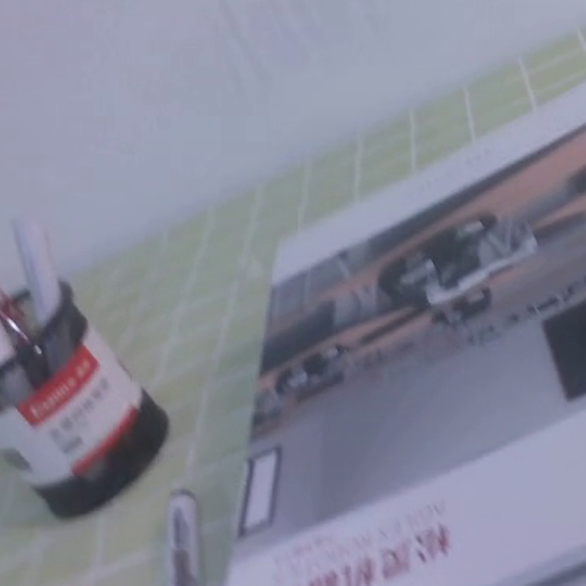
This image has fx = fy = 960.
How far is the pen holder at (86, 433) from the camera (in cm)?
54.1
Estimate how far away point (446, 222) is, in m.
0.465
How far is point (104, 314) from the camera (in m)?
0.769
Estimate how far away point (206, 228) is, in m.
0.815
